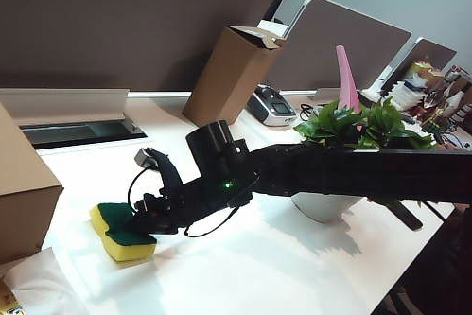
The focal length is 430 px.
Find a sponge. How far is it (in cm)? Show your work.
Location: (125, 246)
Edges: (98, 204), (141, 258)
Size in pixels = √((141 - 98)² + (258 - 204)²) = 69 px
Real size ≈ 10.6 cm
Depth = focal length × real size / size in pixels = 430 × 10.6 / 69 = 66.1 cm
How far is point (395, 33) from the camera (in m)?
1.94
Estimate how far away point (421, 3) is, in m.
3.39
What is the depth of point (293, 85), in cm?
164.3
